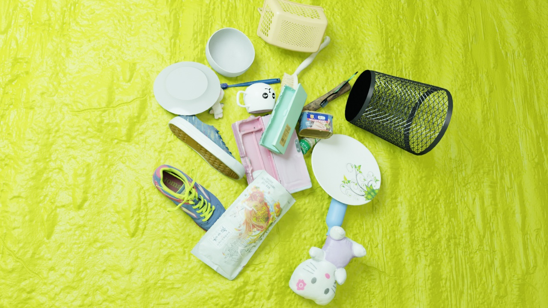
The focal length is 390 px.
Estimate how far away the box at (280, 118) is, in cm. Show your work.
Opposite edges: (299, 83), (271, 151)
Physical size: about 19.4 cm
Apparent size = sqrt((299 - 271)^2 + (151 - 83)^2) = 74 px
Distance from the camera = focal length * physical size / apparent size = 390 * 19.4 / 74 = 102.2 cm
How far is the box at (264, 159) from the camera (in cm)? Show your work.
Opposite edges: (268, 115), (291, 193)
Physical size: about 22.4 cm
Apparent size = sqrt((291 - 268)^2 + (193 - 115)^2) = 81 px
Distance from the camera = focal length * physical size / apparent size = 390 * 22.4 / 81 = 107.9 cm
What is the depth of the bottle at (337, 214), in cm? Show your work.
Opposite edges: (337, 200), (326, 235)
Physical size: about 10.4 cm
Apparent size = sqrt((337 - 326)^2 + (235 - 200)^2) = 37 px
Distance from the camera = focal length * physical size / apparent size = 390 * 10.4 / 37 = 109.6 cm
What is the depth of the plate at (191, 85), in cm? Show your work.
Opposite edges: (153, 88), (221, 88)
Physical size: about 17.8 cm
Apparent size = 221 - 153 = 68 px
Distance from the camera = focal length * physical size / apparent size = 390 * 17.8 / 68 = 102.1 cm
